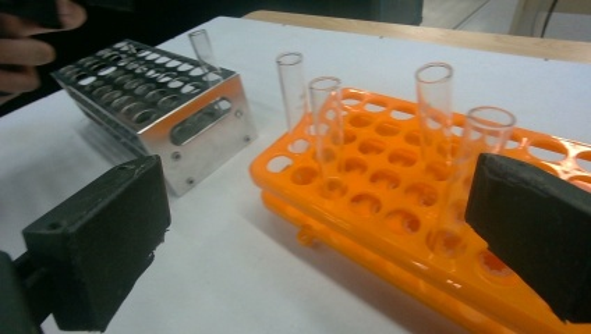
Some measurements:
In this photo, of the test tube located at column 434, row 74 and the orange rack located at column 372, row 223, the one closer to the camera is the test tube.
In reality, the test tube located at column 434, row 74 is 1.4 centimeters wide.
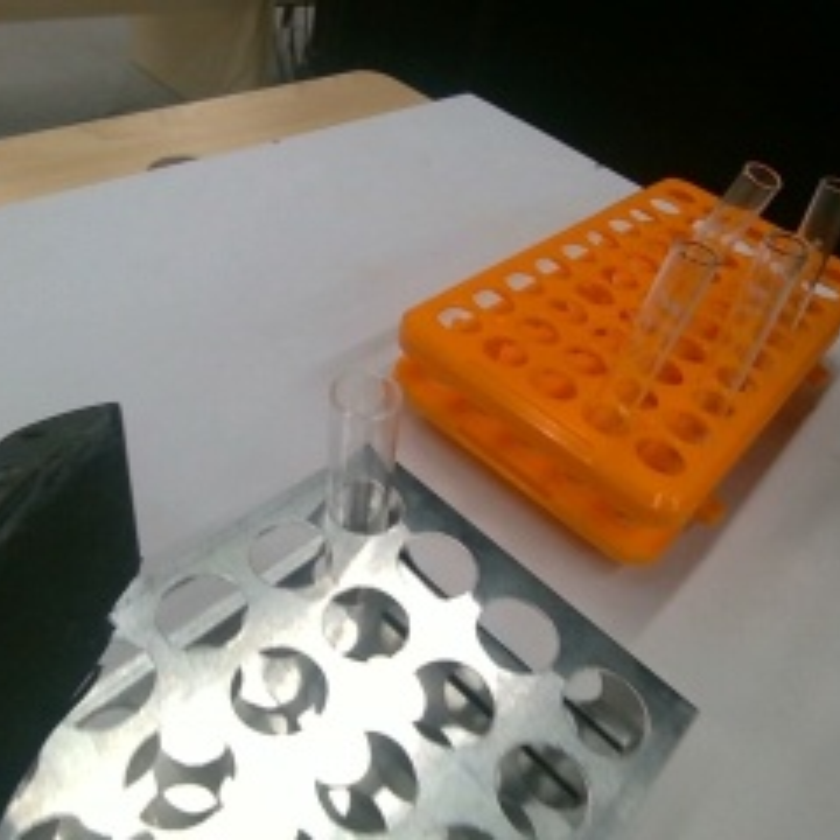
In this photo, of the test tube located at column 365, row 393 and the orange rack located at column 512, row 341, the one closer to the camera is the test tube.
